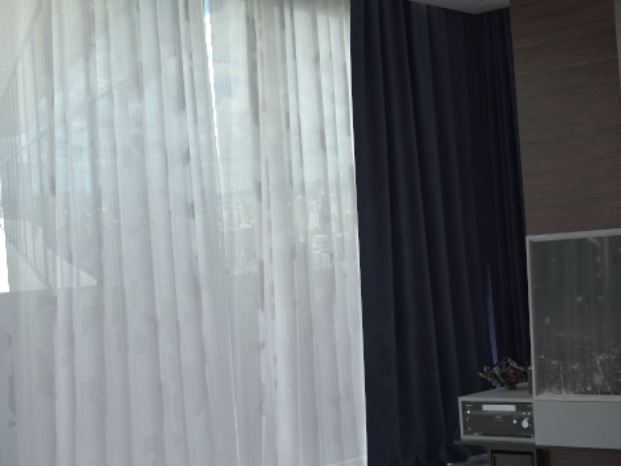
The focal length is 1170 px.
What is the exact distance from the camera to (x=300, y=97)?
5.82 meters

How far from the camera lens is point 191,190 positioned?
5143 mm

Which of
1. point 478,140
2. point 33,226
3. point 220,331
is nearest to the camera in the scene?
point 33,226

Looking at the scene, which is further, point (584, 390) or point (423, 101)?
point (423, 101)

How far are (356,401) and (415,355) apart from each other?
504 millimetres

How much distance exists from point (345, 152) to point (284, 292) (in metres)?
0.85

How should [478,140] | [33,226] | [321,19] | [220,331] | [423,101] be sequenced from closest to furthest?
[33,226], [220,331], [321,19], [423,101], [478,140]

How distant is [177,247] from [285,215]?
656mm

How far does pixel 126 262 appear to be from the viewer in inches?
196

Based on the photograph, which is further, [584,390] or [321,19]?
[321,19]

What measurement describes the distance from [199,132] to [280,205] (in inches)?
22.5

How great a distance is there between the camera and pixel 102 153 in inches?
193

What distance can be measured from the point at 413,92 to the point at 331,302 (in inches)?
54.0

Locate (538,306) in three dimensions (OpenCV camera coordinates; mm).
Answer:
(971, 311, 4943)

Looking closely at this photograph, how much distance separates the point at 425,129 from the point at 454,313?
1057 mm

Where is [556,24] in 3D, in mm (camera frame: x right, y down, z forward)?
(1036, -878, 4869)

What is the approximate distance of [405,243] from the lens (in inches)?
245

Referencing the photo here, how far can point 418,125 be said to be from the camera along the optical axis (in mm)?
6418

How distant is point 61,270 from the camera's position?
15.4 feet

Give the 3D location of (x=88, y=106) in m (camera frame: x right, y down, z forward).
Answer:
(-0.89, -0.51, 4.81)

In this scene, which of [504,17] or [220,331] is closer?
[220,331]

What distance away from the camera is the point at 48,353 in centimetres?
458

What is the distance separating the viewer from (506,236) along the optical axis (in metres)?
6.78
